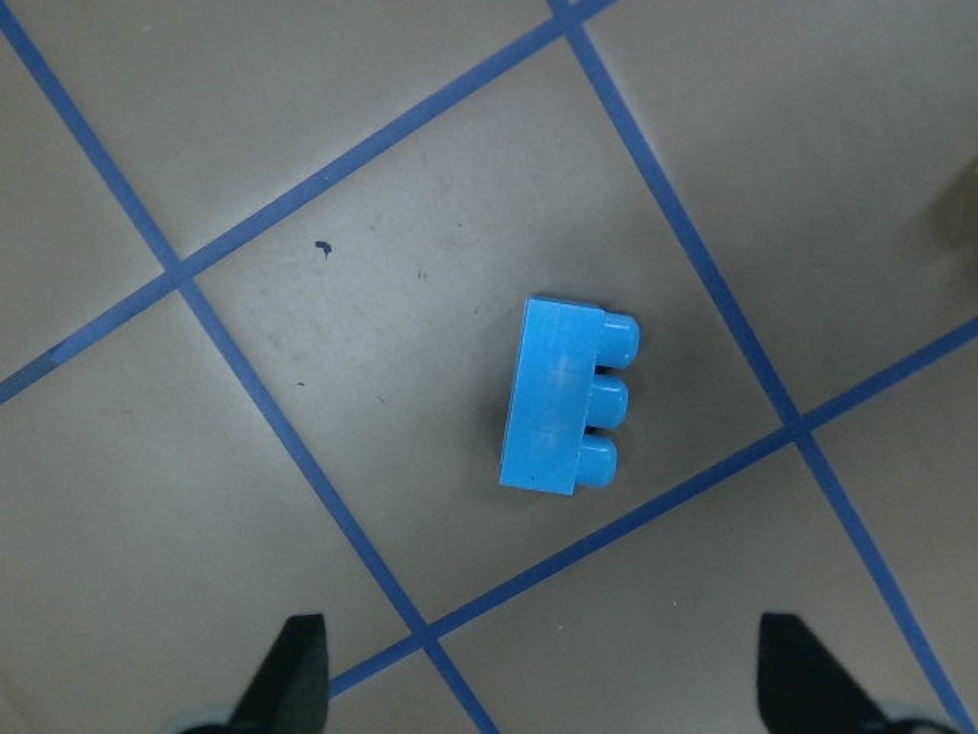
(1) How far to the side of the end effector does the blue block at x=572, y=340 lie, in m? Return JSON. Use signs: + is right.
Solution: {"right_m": 0.025}
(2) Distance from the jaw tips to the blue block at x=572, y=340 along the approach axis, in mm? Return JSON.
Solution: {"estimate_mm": 191}
